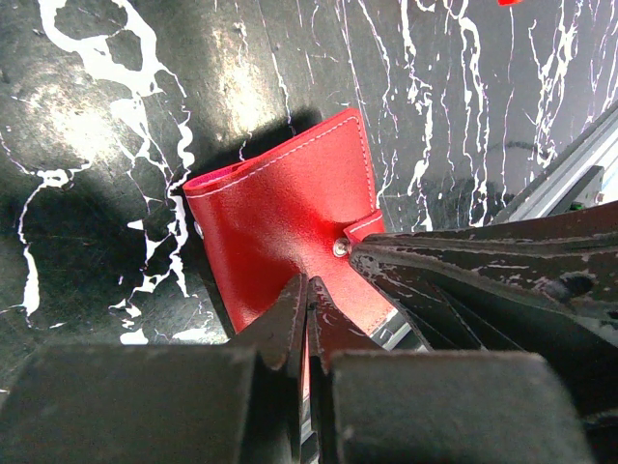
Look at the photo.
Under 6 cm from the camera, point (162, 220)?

No

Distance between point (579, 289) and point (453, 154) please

16.2 cm

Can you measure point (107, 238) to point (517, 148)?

28.3 cm

